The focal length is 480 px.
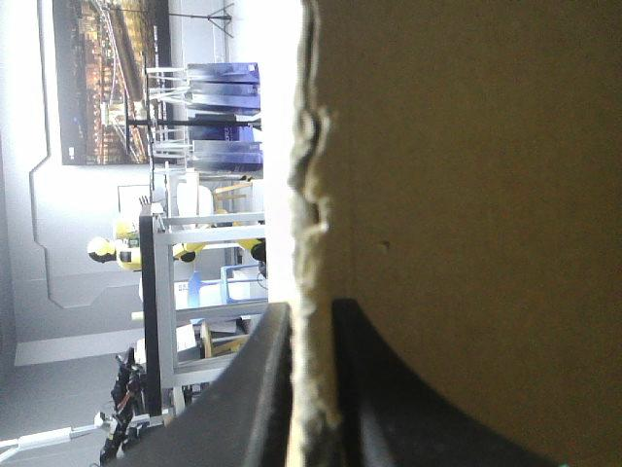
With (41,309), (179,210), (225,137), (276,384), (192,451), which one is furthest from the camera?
(41,309)

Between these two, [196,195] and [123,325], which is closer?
[196,195]

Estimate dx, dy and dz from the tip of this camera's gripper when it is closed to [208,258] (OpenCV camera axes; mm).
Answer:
(-952, 437, 4512)

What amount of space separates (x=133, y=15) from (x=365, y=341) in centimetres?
518.0

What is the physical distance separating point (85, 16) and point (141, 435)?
4.026m

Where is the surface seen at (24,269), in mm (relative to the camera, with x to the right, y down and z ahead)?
(-2678, 572, 4609)

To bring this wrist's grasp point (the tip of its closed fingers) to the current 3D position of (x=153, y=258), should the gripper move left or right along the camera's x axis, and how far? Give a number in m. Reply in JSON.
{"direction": "left", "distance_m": 0.595}

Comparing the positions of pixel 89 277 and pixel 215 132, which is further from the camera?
pixel 89 277

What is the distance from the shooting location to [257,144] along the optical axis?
2.360 metres

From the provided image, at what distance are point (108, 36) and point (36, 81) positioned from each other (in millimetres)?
763

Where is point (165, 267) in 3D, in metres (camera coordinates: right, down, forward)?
(-0.557, 0.226, 1.901)

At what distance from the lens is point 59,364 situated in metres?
4.813

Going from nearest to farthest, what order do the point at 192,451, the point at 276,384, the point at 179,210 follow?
the point at 192,451
the point at 276,384
the point at 179,210

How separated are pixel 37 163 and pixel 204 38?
1.989 metres

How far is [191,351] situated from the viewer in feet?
11.170

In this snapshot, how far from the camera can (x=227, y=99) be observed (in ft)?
7.706

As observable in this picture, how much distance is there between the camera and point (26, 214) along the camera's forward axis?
4.539 m

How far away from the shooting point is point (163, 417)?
1898 millimetres

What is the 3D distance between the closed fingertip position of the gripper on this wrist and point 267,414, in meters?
0.048

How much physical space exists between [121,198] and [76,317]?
4.193 ft

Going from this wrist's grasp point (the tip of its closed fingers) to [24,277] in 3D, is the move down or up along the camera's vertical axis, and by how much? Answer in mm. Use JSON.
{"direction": "down", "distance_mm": 616}

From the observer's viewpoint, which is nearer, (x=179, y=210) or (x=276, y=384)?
(x=276, y=384)

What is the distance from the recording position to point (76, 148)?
4.546 m

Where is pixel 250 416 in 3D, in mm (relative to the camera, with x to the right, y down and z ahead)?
(-8, 30, 70)

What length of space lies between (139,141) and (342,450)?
4.954 m

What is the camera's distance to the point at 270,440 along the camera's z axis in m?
0.073

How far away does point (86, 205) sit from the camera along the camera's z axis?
15.267 feet
